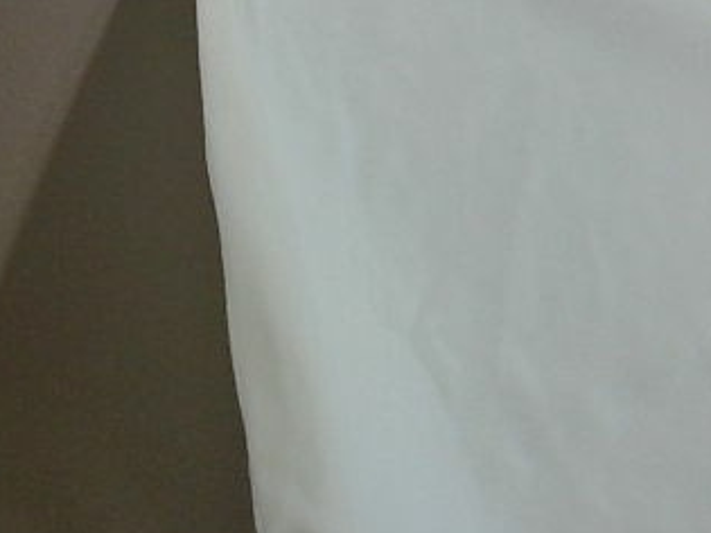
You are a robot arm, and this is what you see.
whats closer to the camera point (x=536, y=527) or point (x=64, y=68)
point (x=64, y=68)
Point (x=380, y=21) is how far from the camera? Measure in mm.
286
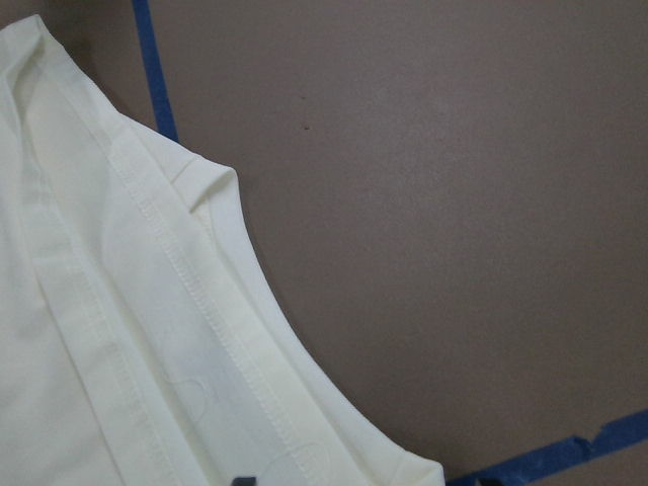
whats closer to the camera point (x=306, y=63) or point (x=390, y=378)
point (x=390, y=378)
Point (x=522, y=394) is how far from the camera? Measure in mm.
189
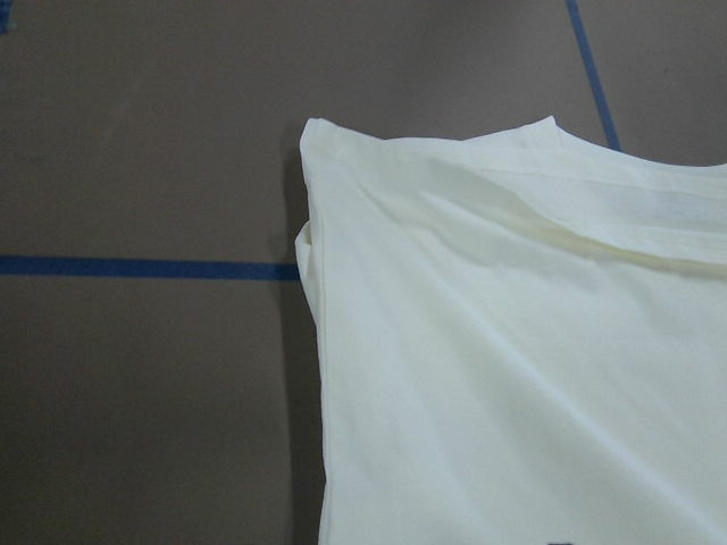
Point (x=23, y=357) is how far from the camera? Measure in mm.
237
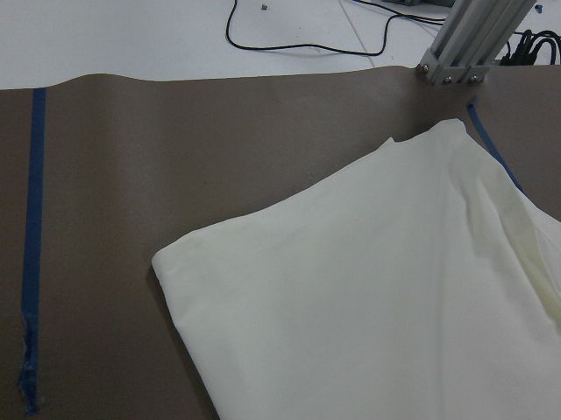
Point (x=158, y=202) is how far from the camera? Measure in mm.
303
